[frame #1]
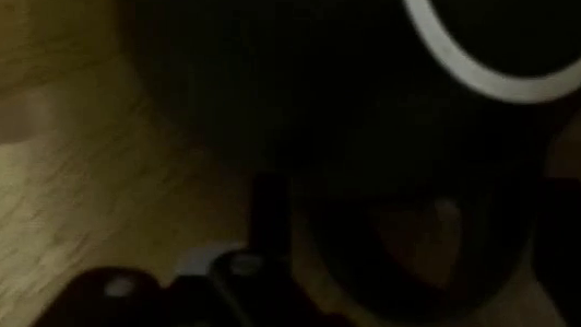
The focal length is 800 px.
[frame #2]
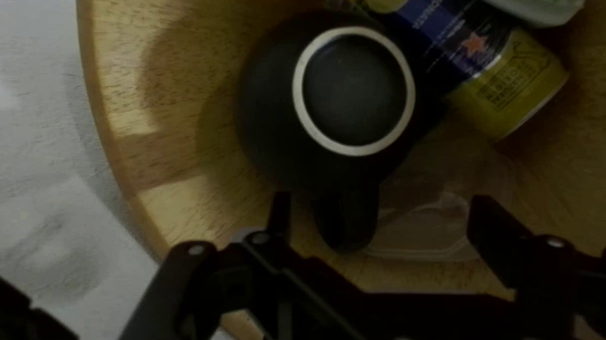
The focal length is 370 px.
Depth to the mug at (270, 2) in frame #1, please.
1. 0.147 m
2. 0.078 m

1

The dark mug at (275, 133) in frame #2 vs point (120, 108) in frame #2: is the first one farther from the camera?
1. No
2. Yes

1

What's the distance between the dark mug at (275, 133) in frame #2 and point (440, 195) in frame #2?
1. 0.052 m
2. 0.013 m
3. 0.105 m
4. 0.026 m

3

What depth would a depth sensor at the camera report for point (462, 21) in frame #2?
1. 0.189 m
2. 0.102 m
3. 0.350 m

1

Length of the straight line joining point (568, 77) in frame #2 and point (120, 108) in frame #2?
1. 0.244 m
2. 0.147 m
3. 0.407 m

1

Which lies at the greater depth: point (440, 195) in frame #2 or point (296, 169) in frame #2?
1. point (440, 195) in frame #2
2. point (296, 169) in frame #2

1

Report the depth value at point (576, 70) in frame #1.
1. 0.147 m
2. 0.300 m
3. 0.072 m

1

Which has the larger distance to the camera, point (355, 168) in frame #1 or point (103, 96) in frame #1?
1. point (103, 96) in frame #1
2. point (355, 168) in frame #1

1

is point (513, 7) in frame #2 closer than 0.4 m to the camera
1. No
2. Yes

2

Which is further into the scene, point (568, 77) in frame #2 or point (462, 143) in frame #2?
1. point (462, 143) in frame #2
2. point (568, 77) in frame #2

1

